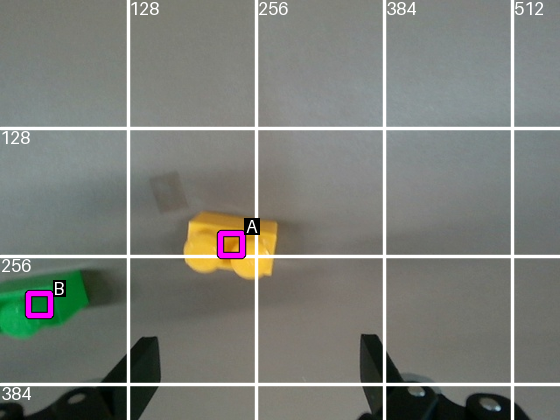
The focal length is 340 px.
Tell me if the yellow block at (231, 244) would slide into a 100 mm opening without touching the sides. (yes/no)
Yes
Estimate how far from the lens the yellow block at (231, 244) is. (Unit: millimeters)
240 mm
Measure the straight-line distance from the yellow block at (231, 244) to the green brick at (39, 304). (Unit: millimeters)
139 mm
